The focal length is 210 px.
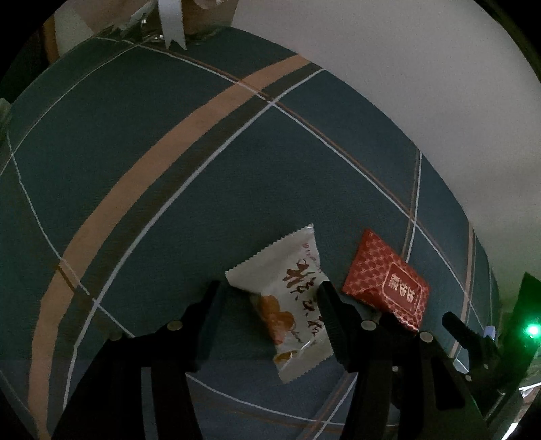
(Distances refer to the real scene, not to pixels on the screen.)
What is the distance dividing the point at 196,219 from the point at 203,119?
0.296 feet

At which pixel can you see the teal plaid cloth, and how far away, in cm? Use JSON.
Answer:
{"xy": [135, 152], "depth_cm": 12.9}

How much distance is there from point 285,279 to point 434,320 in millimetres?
225

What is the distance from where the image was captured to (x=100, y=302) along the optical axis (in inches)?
3.85

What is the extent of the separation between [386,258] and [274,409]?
6.08 inches

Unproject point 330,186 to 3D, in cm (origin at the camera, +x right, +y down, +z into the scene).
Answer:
(5.3, -3.9, 17.1)

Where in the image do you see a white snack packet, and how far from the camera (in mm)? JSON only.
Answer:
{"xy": [291, 297], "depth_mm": 107}

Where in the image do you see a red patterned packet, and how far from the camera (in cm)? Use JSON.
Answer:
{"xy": [385, 291], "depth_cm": 15.3}

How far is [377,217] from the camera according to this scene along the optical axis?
180 mm

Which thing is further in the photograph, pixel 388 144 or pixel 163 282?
pixel 388 144

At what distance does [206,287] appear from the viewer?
12.4cm

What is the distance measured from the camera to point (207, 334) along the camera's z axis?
0.073 metres

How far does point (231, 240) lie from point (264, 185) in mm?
49

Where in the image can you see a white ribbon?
[172, 21]

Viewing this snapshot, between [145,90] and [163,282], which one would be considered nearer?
[163,282]

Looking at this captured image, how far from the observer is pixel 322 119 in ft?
0.637

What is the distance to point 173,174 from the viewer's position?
0.134 metres

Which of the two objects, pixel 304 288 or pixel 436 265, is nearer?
pixel 304 288

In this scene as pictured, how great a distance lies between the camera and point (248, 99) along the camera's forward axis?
172 millimetres

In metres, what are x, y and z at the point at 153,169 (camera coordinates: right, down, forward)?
(-0.085, -0.046, 0.131)

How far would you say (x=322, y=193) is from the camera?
0.167 metres
